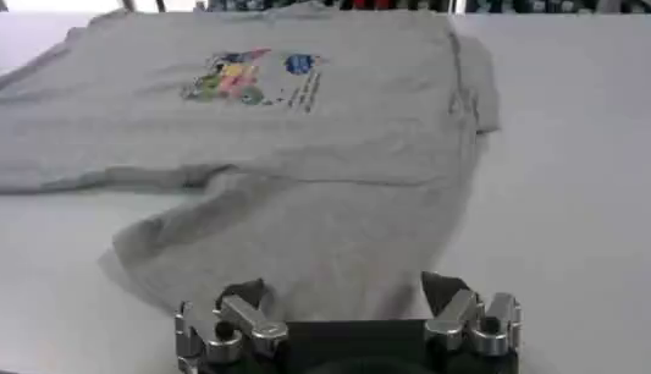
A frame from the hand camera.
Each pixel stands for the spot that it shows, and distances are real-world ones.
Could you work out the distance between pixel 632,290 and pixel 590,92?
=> About 25.2 cm
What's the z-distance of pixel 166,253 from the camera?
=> About 26.7 cm
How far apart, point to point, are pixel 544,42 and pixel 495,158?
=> About 28.0 cm
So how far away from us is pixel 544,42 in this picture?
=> About 50.8 cm
